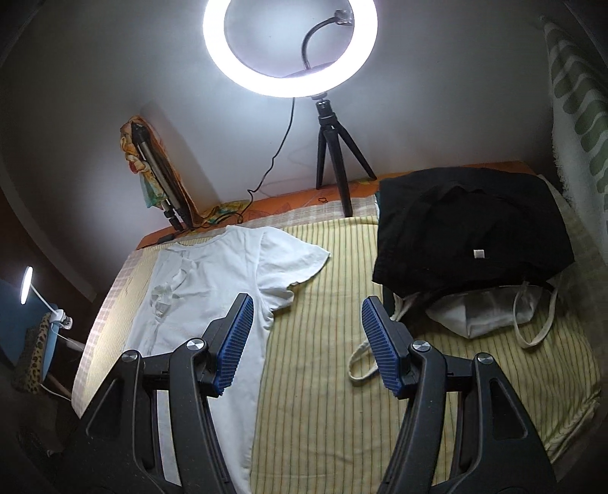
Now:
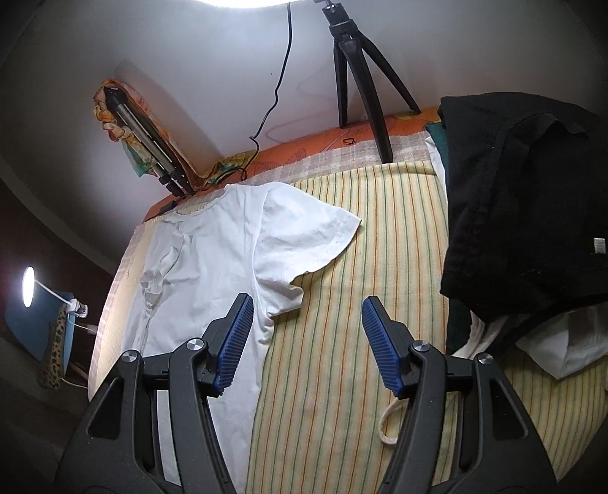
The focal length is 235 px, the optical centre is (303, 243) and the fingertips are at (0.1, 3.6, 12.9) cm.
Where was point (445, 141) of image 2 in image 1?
[384, 204]
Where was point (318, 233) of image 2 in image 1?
[301, 261]
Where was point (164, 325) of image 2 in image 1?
[175, 329]
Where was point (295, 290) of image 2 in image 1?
[289, 293]
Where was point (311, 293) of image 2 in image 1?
[298, 297]
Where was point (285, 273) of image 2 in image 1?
[282, 283]
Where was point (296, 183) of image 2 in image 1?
[284, 229]
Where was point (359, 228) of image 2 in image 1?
[328, 258]
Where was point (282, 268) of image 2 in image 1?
[279, 281]
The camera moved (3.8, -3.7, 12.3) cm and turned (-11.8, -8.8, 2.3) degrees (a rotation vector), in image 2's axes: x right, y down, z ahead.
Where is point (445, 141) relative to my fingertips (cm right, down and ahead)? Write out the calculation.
Match in image 1: (384, 204)
Lens distortion: too large to triangulate
Estimated depth: about 16.3 cm
Right of the camera: about 12.4 cm
Down from the camera: about -8.9 cm
From the fingertips = (right, down, depth) - fingertips = (12.4, -8.9, 16.3) - (0.1, 3.6, 12.9) = (12.3, -12.5, 3.4) cm
Between the fingers? no
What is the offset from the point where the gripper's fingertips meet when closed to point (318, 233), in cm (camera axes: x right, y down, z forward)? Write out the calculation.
Match in image 1: (301, 261)
Lens distortion: small
Corrected for the turn = (301, 261) rotated by (11.8, 8.8, -2.3) degrees = (337, 212)
Parallax in y = 212 - 233 = -21 px
Pixels from centre = 212 - 243 = -31 px
Depth = (focal length * move down - pixels from centre * move ahead) / parallax = (235 * (-3.7) - (-31) * 12.3) / (-21) = (-869.5 - (-381.3)) / (-21) = -488.2 / (-21) = 23.2 cm
Right of the camera = (x - centre x) * depth / focal length = (318 - 303) * 23.2 / 235 = 1.5 cm
Down from the camera = (y - centre y) * depth / focal length = (233 - 243) * 23.2 / 235 = -1.0 cm
From the fingertips = (right, down, depth) - fingertips = (1.5, -1.0, 23.2) - (0.1, 3.6, 12.9) = (1.4, -4.6, 10.3) cm
Between the fingers? no
